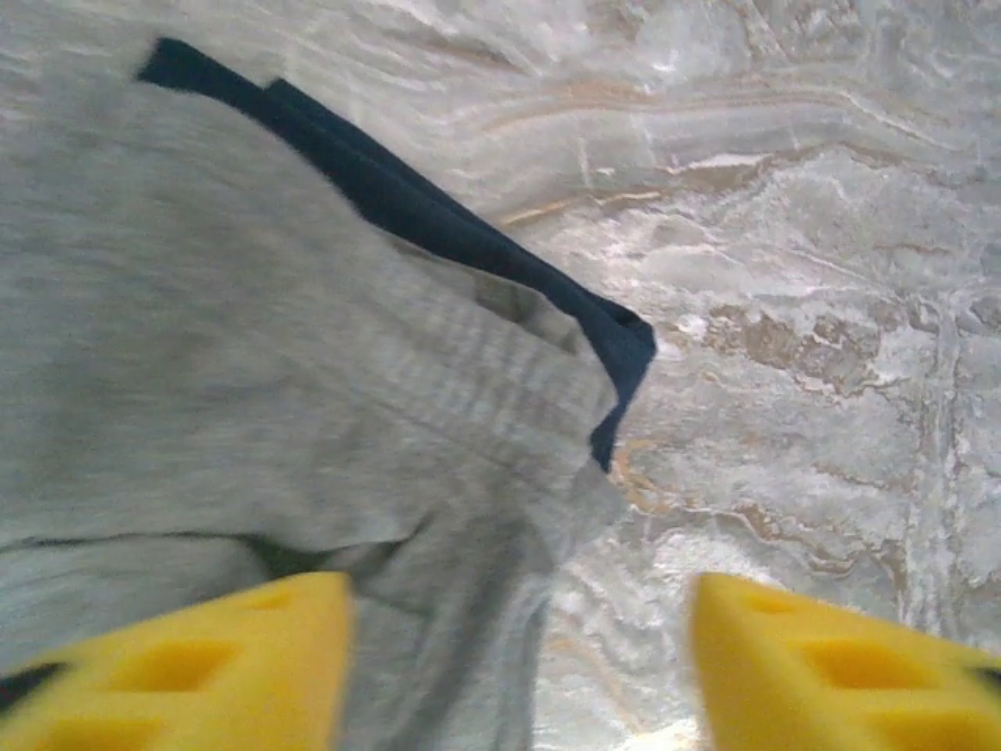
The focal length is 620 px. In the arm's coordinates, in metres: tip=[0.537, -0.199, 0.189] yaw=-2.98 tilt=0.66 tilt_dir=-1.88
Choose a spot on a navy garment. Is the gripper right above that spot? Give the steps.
Navy garment: pixel (394, 199)
Going straight down, the gripper lands at: (403, 529)
Gap right in the image: about 0.002 m
Gap up in the image: about 0.128 m
Image right, in the arm's axes = (cos(yaw), sin(yaw)) = (cos(-2.98), sin(-2.98)) = (-0.987, -0.161)
Image up, in the arm's axes = (-sin(yaw), cos(yaw)) = (0.161, -0.987)
Move = gap right * image right + gap up * image up = 0.002 * (-0.987, -0.161) + 0.128 * (0.161, -0.987) = (0.019, -0.127) m
Target = tip + move = (0.537, -0.199) + (0.019, -0.127) = (0.556, -0.326) m
Distance to move = sqrt(0.019^2 + (-0.127)^2) = 0.128 m
Lined up (within 0.02 m)? 0.128 >= 0.02, so no
